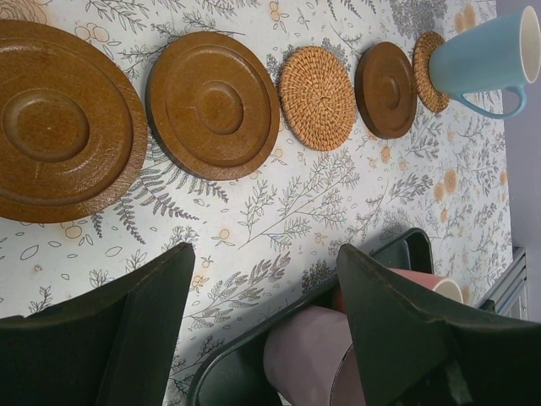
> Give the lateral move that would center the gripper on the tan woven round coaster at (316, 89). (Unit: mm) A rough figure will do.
46 mm to the right
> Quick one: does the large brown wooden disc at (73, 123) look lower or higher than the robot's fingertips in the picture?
higher
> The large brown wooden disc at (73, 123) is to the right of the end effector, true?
nope
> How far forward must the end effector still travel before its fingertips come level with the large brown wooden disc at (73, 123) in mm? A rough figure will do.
about 81 mm
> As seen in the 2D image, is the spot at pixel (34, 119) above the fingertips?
yep
